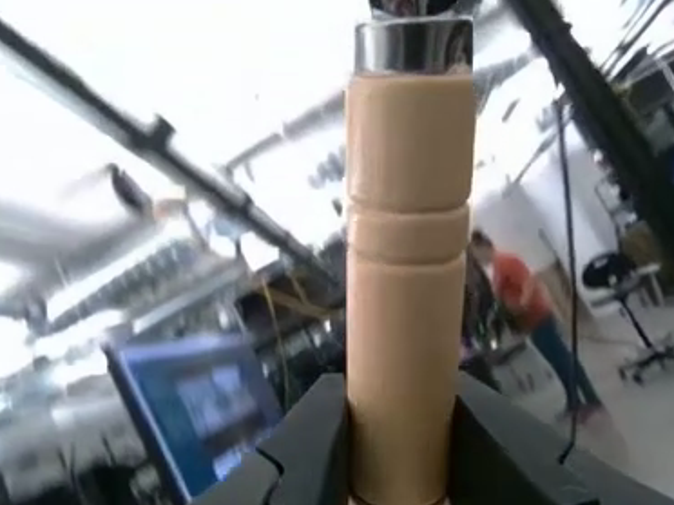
Estimate depth: the metal ferrule at pixel x=414, y=44. Round it. -> About 0.07 m
